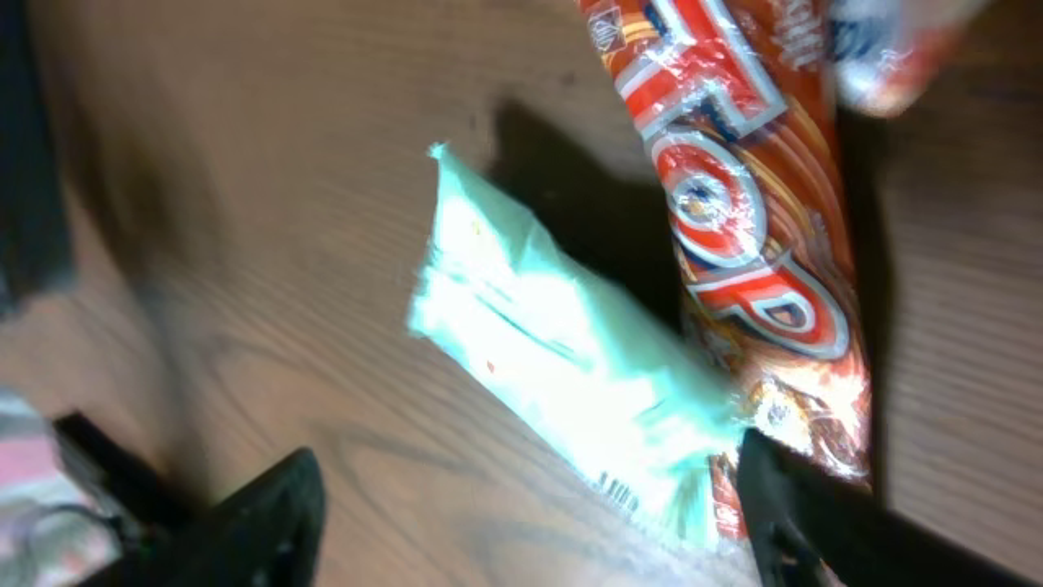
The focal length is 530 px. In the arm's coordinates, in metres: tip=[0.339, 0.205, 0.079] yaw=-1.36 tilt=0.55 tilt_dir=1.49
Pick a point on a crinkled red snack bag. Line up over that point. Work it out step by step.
Crinkled red snack bag: pixel (714, 62)
Spot straight below the gripper: (614, 382)
Offset right in the image ≈ 0.016 m
Offset up in the image ≈ 0.076 m
Image right, in the arm's axes = (cos(yaw), sin(yaw)) = (cos(-1.36), sin(-1.36)) = (0.209, -0.978)
Image up, in the arm's axes = (-sin(yaw), cos(yaw)) = (0.978, 0.209)
Move = offset right · image right + offset up · image up = 0.016 · (0.209, -0.978) + 0.076 · (0.978, 0.209) = (0.078, 0.000) m
New position = tip + move = (0.339, 0.205) + (0.078, 0.000) = (0.417, 0.205) m
Length of the move = √(0.078² + 0.000²) = 0.078 m
Already lined up (within 0.02 m)? 0.078 ≥ 0.02, so no
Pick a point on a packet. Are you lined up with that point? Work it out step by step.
Packet: pixel (545, 331)
Spot straight below the gripper: (614, 382)
Offset right in the image ≈ -0.020 m
Offset up in the image ≈ 0.010 m
Image right, in the arm's axes = (cos(yaw), sin(yaw)) = (cos(-1.36), sin(-1.36)) = (0.209, -0.978)
Image up, in the arm's axes = (-sin(yaw), cos(yaw)) = (0.978, 0.209)
Move = offset right · image right + offset up · image up = -0.020 · (0.209, -0.978) + 0.010 · (0.978, 0.209) = (0.006, 0.022) m
New position = tip + move = (0.339, 0.205) + (0.006, 0.022) = (0.345, 0.227) m
Length of the move = √(0.006² + 0.022²) = 0.023 m
Lined up (within 0.02 m)? 0.023 ≥ 0.02, so no
